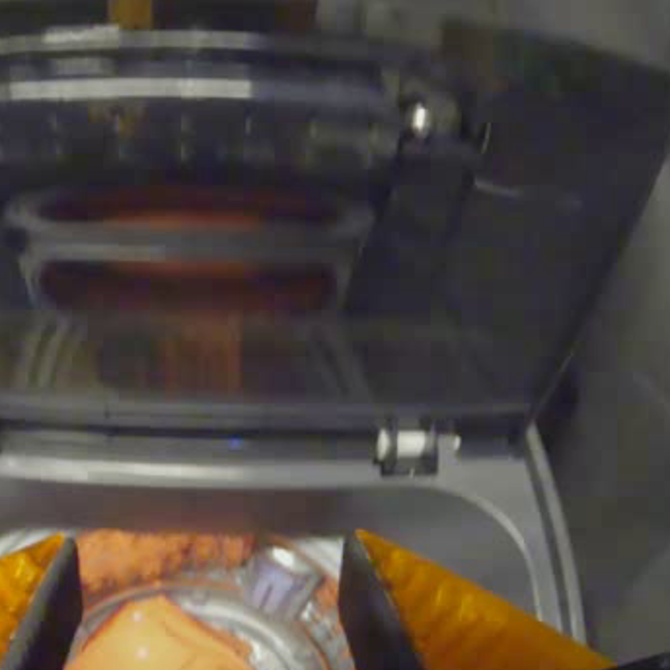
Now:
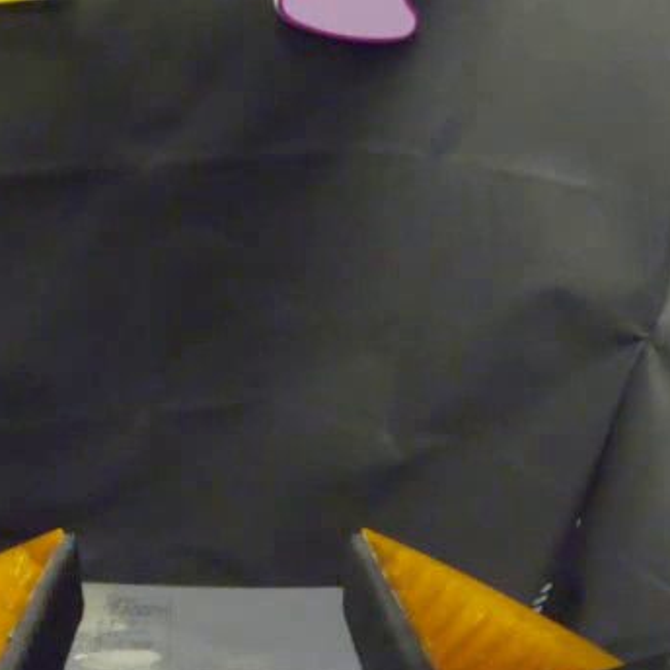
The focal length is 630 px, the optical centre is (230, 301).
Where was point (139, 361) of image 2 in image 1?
hidden
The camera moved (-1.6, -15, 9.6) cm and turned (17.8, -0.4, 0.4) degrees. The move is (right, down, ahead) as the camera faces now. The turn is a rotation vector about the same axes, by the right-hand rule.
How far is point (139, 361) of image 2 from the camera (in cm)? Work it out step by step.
Same point in image 1: hidden, so can't triangulate
Estimated depth ≈ 50.1 cm
